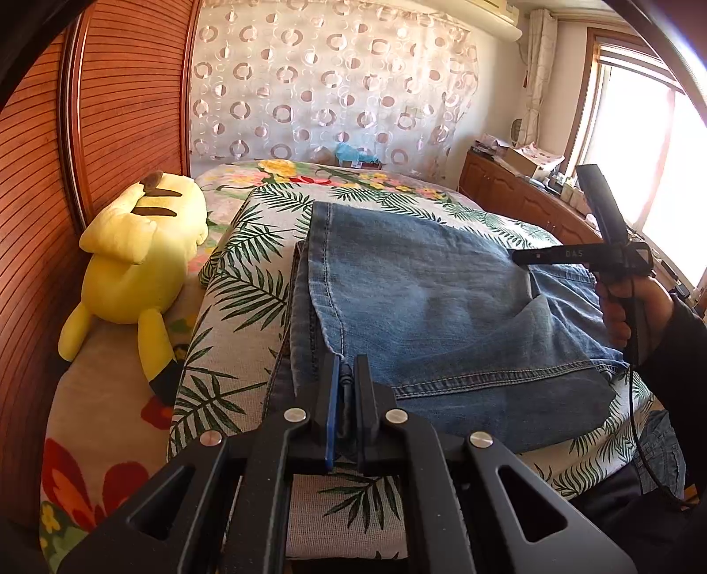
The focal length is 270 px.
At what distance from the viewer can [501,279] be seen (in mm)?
245

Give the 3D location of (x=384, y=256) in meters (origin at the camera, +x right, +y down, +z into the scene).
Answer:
(0.031, -0.034, 0.227)

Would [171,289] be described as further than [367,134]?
No

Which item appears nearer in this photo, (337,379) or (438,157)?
(337,379)

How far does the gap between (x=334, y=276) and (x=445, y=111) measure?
219.0 cm

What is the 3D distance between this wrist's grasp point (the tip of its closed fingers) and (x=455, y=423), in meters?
0.070

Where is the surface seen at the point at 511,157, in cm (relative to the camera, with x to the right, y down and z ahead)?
(120.0, -101.7, 154.8)

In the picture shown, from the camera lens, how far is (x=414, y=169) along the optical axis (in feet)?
6.561

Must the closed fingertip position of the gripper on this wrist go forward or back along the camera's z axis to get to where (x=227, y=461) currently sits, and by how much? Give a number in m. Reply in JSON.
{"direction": "back", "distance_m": 0.070}

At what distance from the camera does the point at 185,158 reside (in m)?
0.933

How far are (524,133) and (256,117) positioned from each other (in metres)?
2.049

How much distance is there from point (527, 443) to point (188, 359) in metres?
0.242

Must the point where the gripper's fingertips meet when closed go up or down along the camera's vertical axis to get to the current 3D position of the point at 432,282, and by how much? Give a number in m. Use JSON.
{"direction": "up", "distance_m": 0.047}

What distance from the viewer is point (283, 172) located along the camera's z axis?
1143mm

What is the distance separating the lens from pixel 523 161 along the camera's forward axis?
4.747 ft

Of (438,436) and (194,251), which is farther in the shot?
(194,251)

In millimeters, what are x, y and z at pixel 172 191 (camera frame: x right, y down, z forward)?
(-369, -224, 466)

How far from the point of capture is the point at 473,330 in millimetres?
193

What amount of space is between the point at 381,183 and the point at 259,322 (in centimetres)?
125.9

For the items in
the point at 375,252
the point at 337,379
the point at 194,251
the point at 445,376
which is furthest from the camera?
the point at 194,251

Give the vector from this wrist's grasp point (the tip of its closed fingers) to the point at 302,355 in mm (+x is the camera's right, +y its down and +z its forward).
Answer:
(-25, -2, 22)

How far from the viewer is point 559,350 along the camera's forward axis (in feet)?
0.603

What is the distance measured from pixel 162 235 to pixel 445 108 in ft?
7.035

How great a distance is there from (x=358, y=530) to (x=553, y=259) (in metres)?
0.297

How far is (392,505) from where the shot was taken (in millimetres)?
119

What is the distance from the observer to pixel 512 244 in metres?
0.403

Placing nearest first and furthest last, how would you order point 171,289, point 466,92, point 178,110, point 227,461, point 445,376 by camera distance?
1. point 227,461
2. point 445,376
3. point 171,289
4. point 178,110
5. point 466,92
